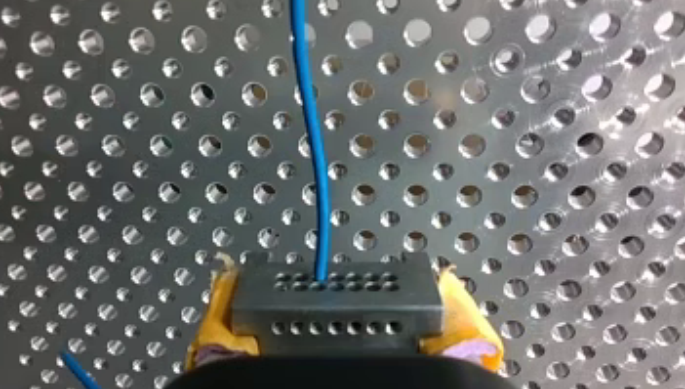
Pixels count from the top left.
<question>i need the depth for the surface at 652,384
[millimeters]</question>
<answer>249 millimeters</answer>
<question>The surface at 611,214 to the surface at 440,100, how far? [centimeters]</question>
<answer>7.8 centimeters</answer>
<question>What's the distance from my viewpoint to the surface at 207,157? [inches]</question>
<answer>9.1 inches</answer>
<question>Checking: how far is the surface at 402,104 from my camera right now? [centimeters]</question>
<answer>21.5 centimeters</answer>
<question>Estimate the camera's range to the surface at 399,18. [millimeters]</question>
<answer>204 millimeters</answer>
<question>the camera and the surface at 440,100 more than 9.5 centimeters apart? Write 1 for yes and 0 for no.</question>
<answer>1</answer>
